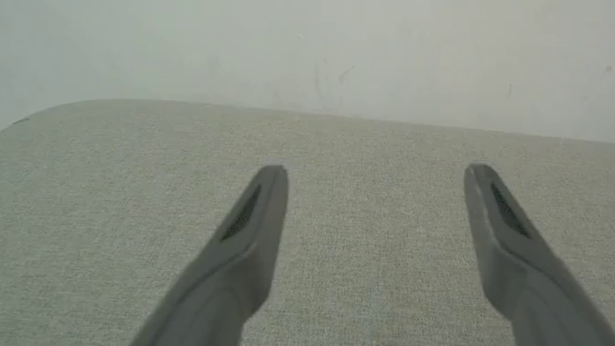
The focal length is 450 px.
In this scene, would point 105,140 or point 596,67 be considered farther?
point 596,67

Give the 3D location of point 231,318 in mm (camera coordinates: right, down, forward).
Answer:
(-12, 23, 78)

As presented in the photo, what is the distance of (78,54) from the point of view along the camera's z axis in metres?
0.650

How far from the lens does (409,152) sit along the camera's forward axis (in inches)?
15.48

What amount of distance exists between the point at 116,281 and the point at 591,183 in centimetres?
34.8

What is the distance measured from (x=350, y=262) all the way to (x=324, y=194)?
0.072m

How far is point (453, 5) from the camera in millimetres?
519

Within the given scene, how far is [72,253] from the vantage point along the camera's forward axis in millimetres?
301

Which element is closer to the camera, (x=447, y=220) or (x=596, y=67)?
(x=447, y=220)

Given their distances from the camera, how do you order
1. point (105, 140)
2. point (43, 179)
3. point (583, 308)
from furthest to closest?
point (105, 140)
point (43, 179)
point (583, 308)

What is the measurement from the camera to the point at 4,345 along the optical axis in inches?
9.99

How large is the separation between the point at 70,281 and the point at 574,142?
0.425 m

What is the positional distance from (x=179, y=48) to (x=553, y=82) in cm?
50.1

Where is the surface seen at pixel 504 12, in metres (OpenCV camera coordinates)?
(0.241, -0.198, 0.511)

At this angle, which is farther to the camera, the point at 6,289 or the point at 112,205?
the point at 112,205

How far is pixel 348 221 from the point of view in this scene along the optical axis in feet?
1.012

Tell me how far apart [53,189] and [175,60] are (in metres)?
0.313

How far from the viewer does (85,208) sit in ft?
1.112

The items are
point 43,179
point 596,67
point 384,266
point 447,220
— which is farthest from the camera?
point 596,67

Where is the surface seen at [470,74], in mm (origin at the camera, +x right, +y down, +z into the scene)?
(214, -129, 567)

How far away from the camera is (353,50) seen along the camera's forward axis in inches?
22.77

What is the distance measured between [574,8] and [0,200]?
0.596 meters

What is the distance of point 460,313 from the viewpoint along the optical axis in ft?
0.798
